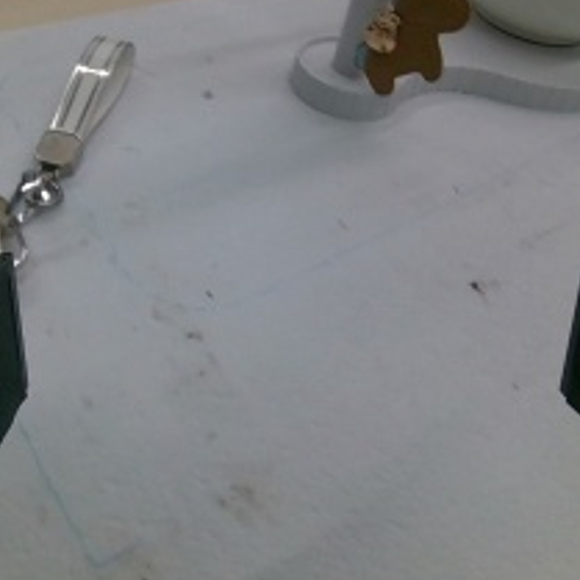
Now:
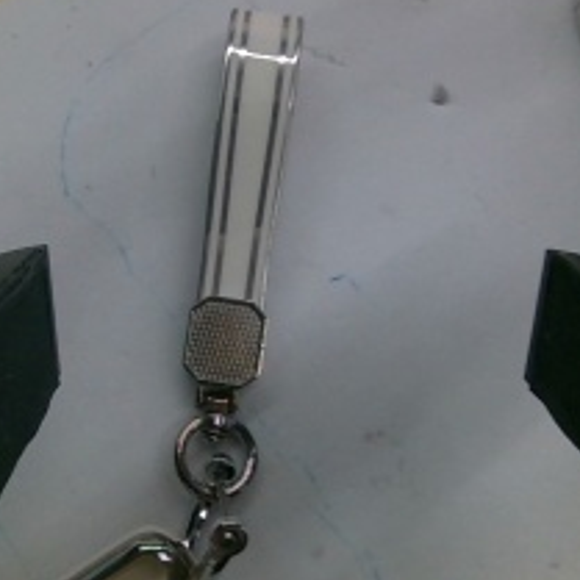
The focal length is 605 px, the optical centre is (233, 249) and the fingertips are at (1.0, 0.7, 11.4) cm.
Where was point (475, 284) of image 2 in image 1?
[206, 161]
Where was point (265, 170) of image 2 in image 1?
[92, 93]
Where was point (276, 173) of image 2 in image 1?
[98, 95]
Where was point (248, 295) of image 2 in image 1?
[75, 132]
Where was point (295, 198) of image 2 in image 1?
[116, 120]
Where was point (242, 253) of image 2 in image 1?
[75, 118]
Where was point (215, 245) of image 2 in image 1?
[61, 116]
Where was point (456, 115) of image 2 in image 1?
[216, 104]
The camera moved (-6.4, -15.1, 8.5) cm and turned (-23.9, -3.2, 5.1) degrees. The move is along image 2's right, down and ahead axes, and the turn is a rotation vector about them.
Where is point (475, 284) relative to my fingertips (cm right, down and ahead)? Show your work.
Same point in image 1: (206, 161)
Lens distortion: small
Without the rotation = (206, 161) rotated by (23.9, 3.2, -5.1) degrees = (217, -129)
Parallax in y = -129 - 284 = -413 px
Pixels from centre = -129 - 249 = -378 px
Depth = (focal length × move down - pixels from centre × move ahead) / parallax = (605 × (-15.1) - (-378) × 8.5) / (-413) = (-9135.5 - (-3213)) / (-413) = -5922.5 / (-413) = 14.3 cm
Right of the camera = (x - centre x) × depth / focal length = (475 - 233) × 14.3 / 605 = 5.7 cm
Down from the camera = (y - centre y) × depth / focal length = (284 - 249) × 14.3 / 605 = 0.8 cm
From the fingertips = (right, down, depth) - fingertips = (5.7, 0.8, 14.3) - (1.0, 0.7, 11.4) = (4.7, 0.1, 2.9) cm
Between the fingers? no
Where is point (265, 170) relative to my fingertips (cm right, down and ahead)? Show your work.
Same point in image 1: (92, 93)
Lens distortion: small
Without the rotation = (92, 93) rotated by (23.9, 3.2, -5.1) degrees = (71, -208)
Parallax in y = -208 - 170 = -378 px
Pixels from centre = -208 - 249 = -457 px
Depth = (focal length × move down - pixels from centre × move ahead) / parallax = (605 × (-15.1) - (-457) × 8.5) / (-378) = (-9135.5 - (-3884.5)) / (-378) = -5251 / (-378) = 13.9 cm
Right of the camera = (x - centre x) × depth / focal length = (265 - 233) × 13.9 / 605 = 0.7 cm
Down from the camera = (y - centre y) × depth / focal length = (170 - 249) × 13.9 / 605 = -1.8 cm
From the fingertips = (right, down, depth) - fingertips = (0.7, -1.8, 13.9) - (1.0, 0.7, 11.4) = (-0.3, -2.5, 2.5) cm
Between the fingers? no
